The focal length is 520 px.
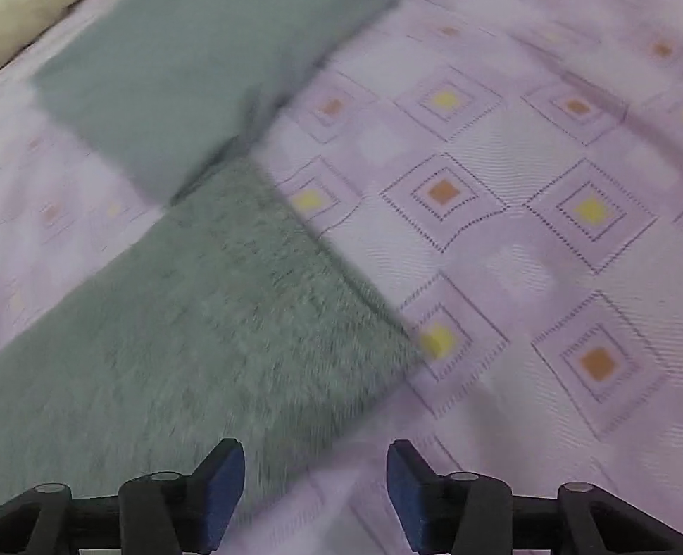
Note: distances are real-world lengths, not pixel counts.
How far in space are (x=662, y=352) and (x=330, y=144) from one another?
0.17 m

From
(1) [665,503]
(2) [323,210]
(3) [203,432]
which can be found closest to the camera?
(1) [665,503]

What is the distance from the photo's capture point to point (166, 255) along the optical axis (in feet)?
0.77

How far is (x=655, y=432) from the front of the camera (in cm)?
14.3

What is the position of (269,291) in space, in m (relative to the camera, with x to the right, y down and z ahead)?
(-0.029, 0.006, 0.209)

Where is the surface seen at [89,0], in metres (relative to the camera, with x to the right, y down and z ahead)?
(-0.264, -0.310, 0.469)

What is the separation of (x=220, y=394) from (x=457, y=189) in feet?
0.41

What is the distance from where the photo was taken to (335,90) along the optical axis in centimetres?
25.8

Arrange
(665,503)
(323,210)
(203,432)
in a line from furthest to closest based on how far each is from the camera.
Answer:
(323,210), (203,432), (665,503)

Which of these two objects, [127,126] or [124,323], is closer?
[124,323]

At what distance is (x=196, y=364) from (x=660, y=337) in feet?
0.57

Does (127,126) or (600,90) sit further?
(127,126)

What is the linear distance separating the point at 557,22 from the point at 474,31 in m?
0.05

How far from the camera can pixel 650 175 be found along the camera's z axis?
0.19m

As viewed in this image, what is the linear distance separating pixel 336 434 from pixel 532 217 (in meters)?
0.11

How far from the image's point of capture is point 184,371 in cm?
20.3

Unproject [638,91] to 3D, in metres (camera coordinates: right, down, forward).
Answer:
(0.141, -0.092, 0.211)

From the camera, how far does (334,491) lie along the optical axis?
0.541 feet

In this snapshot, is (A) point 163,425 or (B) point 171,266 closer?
(A) point 163,425

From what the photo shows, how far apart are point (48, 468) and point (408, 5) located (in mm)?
313

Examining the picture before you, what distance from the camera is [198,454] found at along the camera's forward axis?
0.18 metres

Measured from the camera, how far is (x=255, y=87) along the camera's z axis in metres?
0.27

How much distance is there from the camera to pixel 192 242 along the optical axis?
0.23 metres
